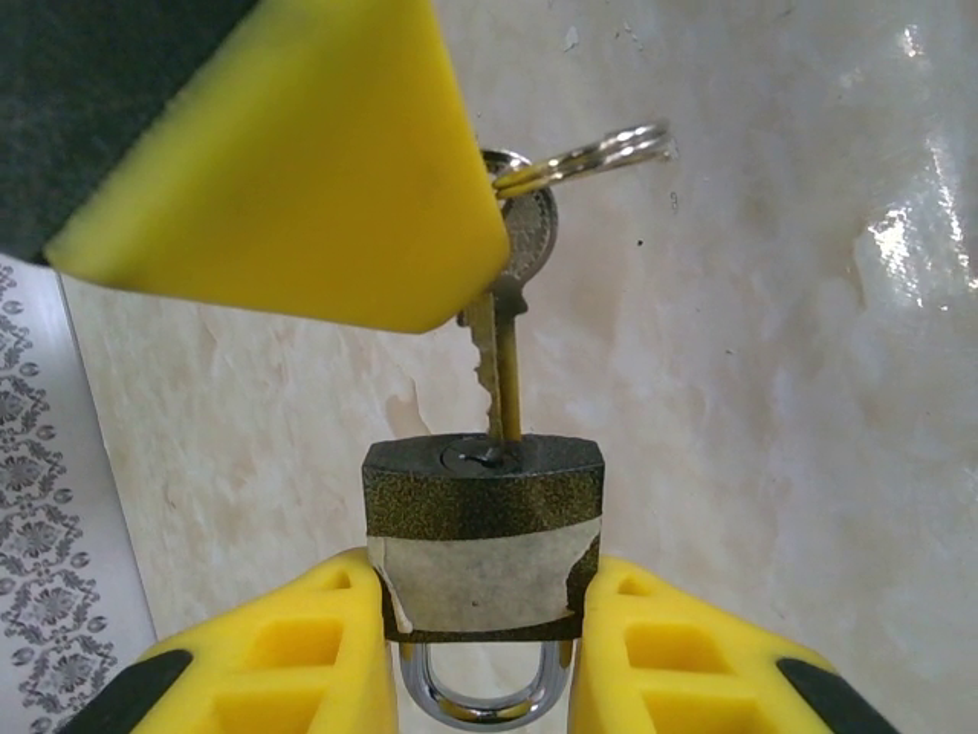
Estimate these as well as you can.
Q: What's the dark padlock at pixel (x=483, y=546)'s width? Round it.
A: My estimate is 3 cm.
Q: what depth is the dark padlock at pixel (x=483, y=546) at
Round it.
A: 8 cm or so.
